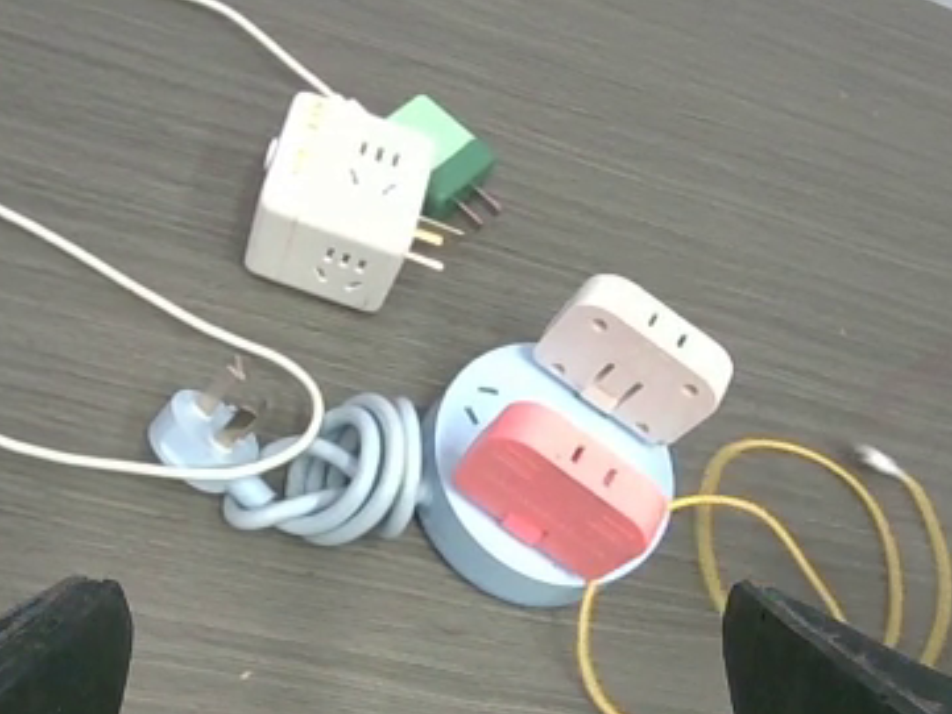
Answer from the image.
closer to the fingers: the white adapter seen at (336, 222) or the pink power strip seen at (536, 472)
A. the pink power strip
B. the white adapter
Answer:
A
